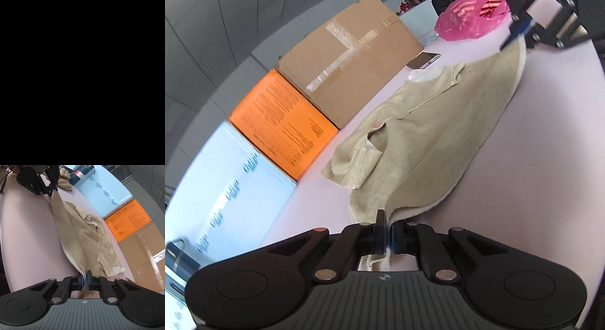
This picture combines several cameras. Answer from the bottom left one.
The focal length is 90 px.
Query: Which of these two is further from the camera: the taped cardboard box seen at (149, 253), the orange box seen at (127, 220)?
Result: orange box
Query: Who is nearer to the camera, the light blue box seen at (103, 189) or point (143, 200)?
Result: light blue box seen at (103, 189)
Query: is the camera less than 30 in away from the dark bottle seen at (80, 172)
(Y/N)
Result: Y
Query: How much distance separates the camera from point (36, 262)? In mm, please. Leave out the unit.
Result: 124
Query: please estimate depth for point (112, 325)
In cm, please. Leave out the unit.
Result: 3
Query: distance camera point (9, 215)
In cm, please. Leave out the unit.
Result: 12
